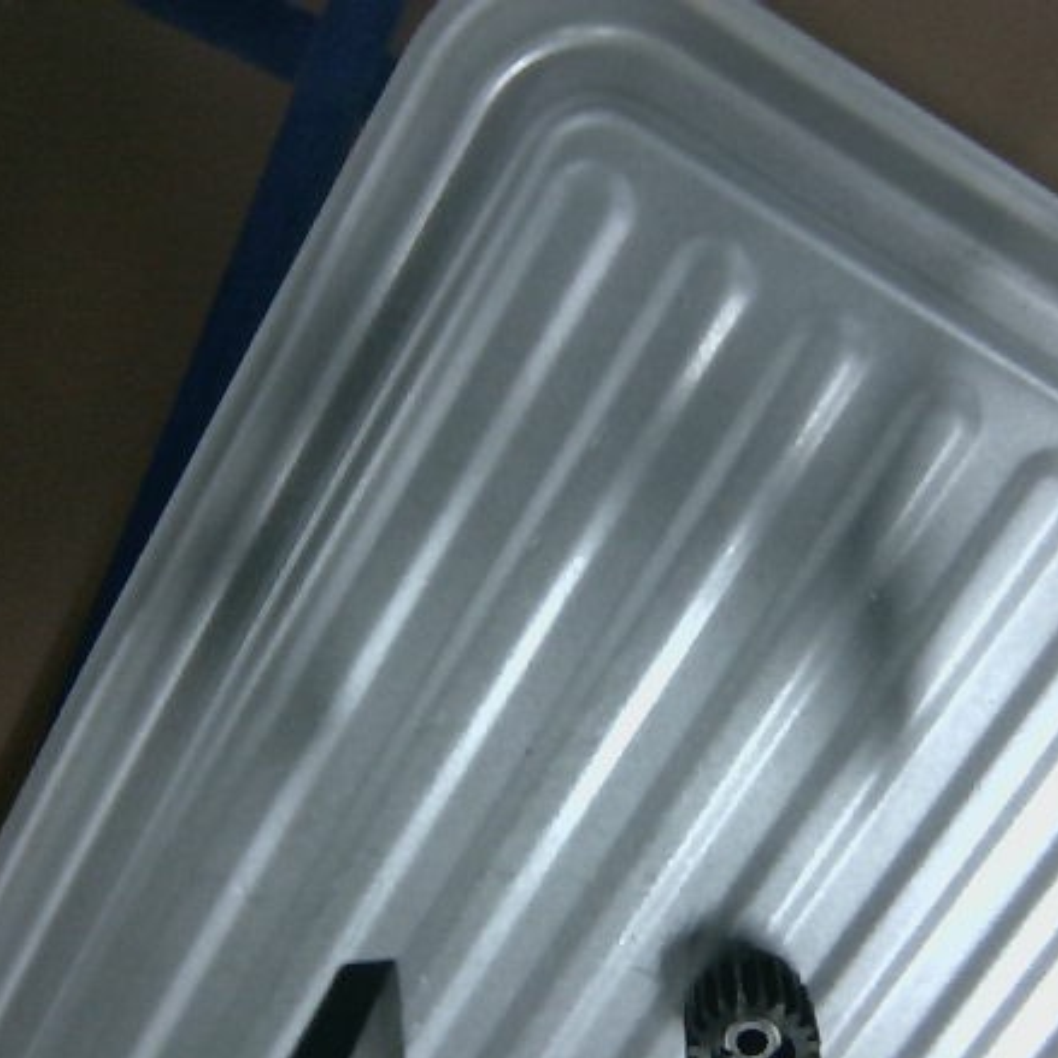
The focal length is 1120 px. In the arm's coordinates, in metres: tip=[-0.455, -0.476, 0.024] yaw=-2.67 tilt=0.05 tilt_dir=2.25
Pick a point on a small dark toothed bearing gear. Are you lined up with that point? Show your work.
Small dark toothed bearing gear: pixel (750, 1025)
Spot straight below the gripper: (715, 898)
Offset right in the image ≈ 0.004 m
Offset up in the image ≈ -0.018 m
Image right, in the arm's axes = (cos(yaw), sin(yaw)) = (cos(-2.67), sin(-2.67)) = (-0.891, -0.454)
Image up, in the arm's axes = (-sin(yaw), cos(yaw)) = (0.454, -0.891)
Move = offset right · image right + offset up · image up = 0.004 · (-0.891, -0.454) + (-0.018) · (0.454, -0.891) = (-0.012, 0.014) m
New position = tip + move = (-0.455, -0.476) + (-0.012, 0.014) = (-0.467, -0.462) m
Length of the move = √((-0.012)² + 0.014²) = 0.018 m
Lined up (within 0.02 m)? 0.018 < 0.02, so yes
